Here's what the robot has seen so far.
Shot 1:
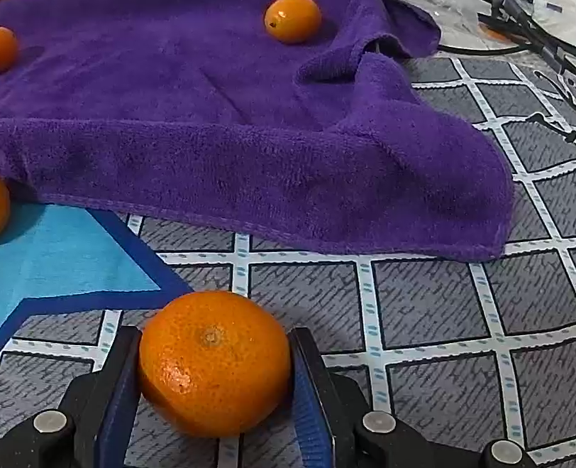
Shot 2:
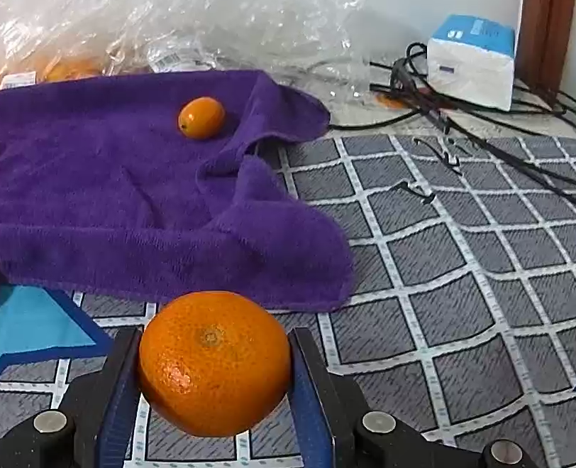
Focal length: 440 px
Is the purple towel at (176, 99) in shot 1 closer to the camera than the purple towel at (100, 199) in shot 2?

Yes

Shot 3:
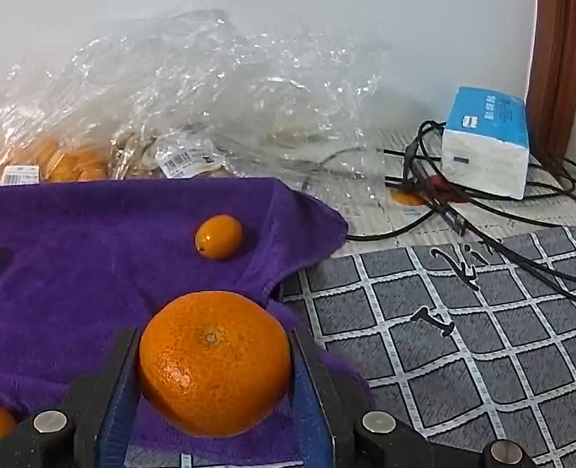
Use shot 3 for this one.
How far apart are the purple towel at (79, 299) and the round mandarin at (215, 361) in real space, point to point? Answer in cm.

23.0

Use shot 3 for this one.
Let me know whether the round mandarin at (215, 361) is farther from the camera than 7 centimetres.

Yes

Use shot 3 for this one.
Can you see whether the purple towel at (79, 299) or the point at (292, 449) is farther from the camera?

purple towel at (79, 299)

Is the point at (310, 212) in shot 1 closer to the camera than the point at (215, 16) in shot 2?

Yes

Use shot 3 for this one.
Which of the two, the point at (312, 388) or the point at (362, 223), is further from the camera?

point at (362, 223)

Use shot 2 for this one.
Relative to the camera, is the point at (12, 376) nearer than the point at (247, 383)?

No

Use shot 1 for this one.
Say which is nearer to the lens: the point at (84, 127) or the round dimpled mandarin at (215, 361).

round dimpled mandarin at (215, 361)

